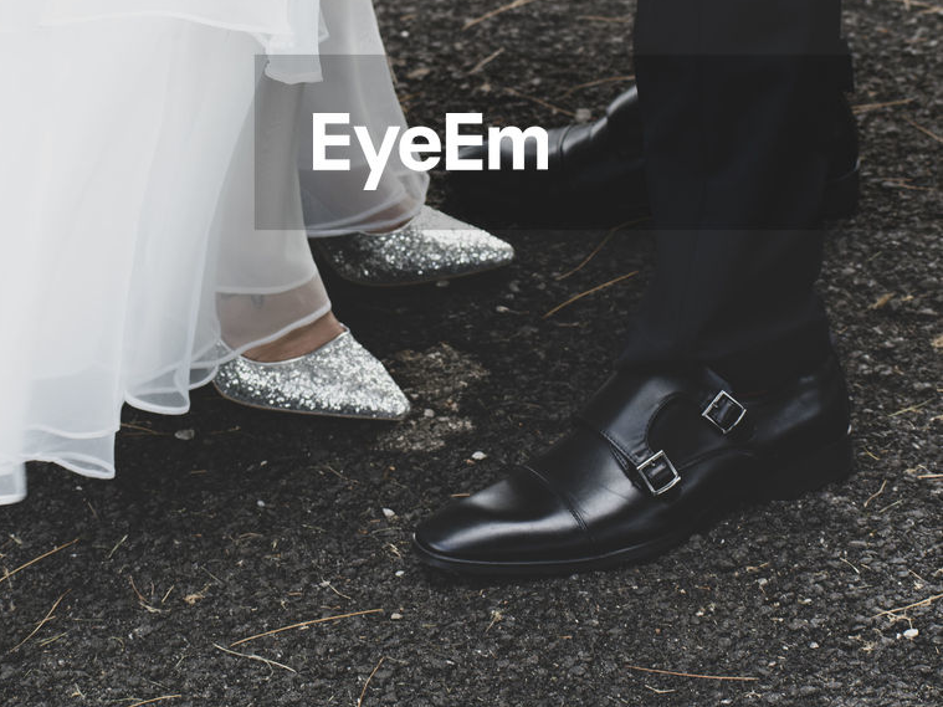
the black leather shoe @ (646, 475) breadth: 11 cm.
the shoe toe cap @ (501, 527) longest dimension: 10 cm.
the black leather shoe @ (646, 475) longest dimension: 28 cm.
the shoe toe cap @ (501, 527) camera range: 154 cm.
